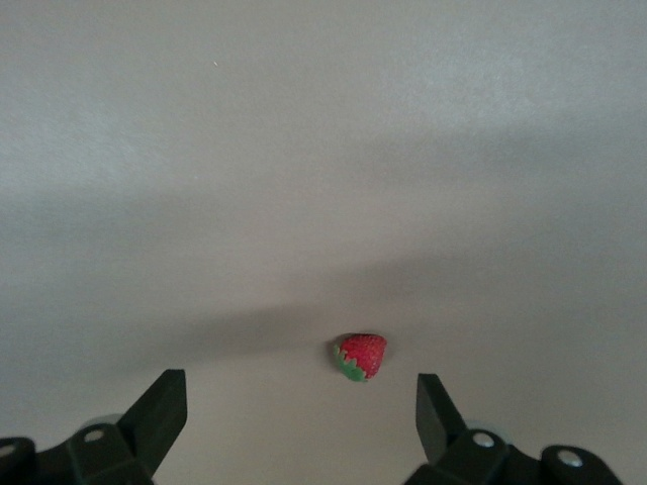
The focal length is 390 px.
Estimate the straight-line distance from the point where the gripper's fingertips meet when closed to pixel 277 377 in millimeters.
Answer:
125

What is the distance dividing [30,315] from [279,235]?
175 mm

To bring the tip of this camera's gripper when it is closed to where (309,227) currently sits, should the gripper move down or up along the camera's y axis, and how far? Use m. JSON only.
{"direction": "up", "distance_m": 0.075}

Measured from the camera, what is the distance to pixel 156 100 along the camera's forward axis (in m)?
0.233

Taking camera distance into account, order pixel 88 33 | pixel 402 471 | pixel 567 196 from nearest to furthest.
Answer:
pixel 88 33 < pixel 567 196 < pixel 402 471

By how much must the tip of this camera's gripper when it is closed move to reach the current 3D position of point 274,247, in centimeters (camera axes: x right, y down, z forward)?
(-2.4, -6.2, 9.5)

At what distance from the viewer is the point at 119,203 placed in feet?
0.805

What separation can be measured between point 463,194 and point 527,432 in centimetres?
20.2

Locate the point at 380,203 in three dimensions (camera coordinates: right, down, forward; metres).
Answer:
(0.035, -0.028, 0.257)

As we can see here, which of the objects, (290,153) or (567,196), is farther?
(567,196)

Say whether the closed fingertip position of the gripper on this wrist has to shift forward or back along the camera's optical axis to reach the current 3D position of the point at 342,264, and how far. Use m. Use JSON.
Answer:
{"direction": "forward", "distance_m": 0.101}

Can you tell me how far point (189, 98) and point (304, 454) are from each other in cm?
26.6

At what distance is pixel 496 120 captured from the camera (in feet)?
0.820

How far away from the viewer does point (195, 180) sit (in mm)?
245

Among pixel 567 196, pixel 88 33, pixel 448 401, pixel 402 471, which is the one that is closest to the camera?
pixel 448 401

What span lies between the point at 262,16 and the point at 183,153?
9.3 centimetres

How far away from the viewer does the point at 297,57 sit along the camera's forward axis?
233 millimetres

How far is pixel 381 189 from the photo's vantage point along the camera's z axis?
0.255m

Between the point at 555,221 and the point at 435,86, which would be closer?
the point at 435,86

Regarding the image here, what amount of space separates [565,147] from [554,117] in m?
0.021

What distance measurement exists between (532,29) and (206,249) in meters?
0.246

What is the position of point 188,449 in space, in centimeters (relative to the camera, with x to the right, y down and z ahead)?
(-10.4, 15.2, 29.2)

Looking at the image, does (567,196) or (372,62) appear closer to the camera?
(372,62)

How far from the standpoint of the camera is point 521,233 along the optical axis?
0.269 meters

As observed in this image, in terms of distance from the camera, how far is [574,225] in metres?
0.271

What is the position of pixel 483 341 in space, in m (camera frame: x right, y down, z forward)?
(0.116, 0.069, 0.287)

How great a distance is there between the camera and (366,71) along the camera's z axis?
0.779ft
